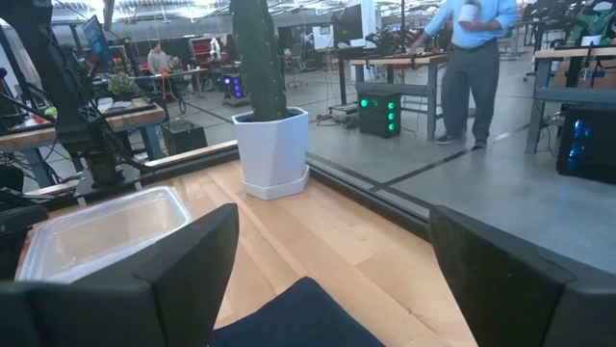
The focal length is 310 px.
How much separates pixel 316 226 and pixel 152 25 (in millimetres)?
3703

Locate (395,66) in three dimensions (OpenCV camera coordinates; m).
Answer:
(0.703, -0.847, 2.495)

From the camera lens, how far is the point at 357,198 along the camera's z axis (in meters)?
0.507

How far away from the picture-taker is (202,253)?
0.246 feet

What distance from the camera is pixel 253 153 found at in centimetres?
53.7

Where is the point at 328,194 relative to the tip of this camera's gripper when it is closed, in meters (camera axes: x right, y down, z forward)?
(0.027, 0.021, 0.445)

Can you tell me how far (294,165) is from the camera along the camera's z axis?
55.2 centimetres

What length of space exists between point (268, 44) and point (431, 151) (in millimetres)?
2364

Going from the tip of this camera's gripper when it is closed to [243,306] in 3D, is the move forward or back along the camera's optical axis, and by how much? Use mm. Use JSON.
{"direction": "forward", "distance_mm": 230}

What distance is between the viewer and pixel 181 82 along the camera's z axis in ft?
11.910

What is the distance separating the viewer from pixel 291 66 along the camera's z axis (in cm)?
387.2

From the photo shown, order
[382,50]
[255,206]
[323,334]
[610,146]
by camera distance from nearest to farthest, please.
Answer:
[323,334] → [255,206] → [610,146] → [382,50]

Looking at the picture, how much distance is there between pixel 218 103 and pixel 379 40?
2.024 m

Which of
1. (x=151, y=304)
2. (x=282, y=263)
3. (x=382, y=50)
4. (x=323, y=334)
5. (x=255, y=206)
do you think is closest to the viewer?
(x=151, y=304)

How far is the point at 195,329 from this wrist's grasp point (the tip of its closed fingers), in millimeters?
54

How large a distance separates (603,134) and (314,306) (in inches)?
90.96

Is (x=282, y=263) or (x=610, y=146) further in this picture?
(x=610, y=146)

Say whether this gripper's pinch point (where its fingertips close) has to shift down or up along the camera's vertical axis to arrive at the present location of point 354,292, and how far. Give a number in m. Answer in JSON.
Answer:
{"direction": "down", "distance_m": 0.111}

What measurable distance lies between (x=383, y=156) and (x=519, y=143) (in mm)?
1132

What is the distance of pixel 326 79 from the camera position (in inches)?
154.08

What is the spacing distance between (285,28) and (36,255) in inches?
151.02

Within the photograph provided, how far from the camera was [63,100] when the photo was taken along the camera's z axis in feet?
1.752

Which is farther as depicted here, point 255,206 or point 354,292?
point 255,206

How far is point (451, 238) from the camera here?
0.094 metres

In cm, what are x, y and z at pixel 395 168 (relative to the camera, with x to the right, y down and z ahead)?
(66.7, -2.9, 237.7)

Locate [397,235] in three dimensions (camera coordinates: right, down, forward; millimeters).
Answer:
(121, 85, 417)

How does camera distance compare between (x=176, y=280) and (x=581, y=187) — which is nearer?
(x=176, y=280)
